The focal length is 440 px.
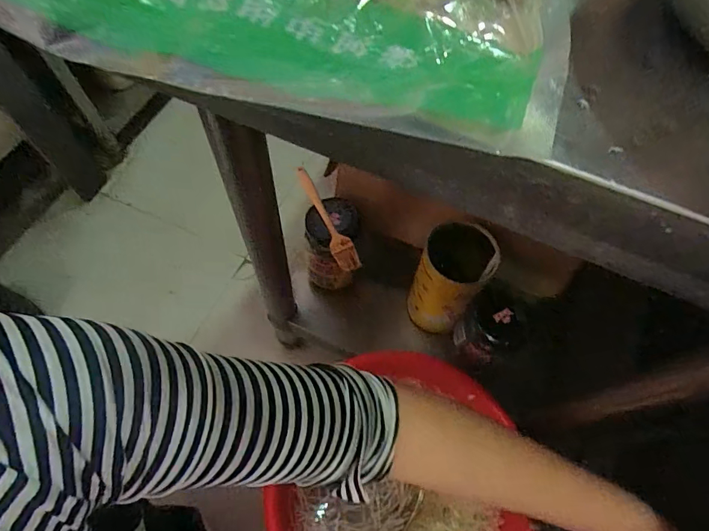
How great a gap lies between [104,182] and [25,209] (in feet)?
0.562

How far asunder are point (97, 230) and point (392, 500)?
2.836 ft

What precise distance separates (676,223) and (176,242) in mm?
1012

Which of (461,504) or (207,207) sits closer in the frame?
(461,504)

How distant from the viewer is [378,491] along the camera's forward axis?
586mm

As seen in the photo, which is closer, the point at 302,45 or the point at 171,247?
the point at 302,45

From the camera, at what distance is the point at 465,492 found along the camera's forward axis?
34.5 centimetres

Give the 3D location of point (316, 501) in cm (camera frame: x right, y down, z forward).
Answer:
(-4.9, 30.4, 57.3)

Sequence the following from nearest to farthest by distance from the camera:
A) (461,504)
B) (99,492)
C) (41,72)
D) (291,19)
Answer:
(291,19), (99,492), (461,504), (41,72)

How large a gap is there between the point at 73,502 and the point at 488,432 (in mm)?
273

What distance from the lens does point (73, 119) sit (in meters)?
0.907

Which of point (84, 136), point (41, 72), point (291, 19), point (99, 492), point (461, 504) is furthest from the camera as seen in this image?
point (84, 136)

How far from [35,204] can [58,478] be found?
1003 millimetres

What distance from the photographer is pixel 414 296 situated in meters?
0.682

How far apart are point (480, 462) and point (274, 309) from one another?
0.416 m

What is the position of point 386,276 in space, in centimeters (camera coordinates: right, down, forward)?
(6.3, 2.2, 87.7)

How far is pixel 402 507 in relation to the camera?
579mm

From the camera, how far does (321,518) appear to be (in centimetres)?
56.7

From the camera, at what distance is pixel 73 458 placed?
18.3 cm

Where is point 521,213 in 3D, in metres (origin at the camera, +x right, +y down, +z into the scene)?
(0.072, -0.022, 0.190)

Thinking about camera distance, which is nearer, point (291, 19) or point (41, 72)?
point (291, 19)

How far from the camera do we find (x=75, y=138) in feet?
3.039

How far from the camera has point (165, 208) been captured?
3.291 ft
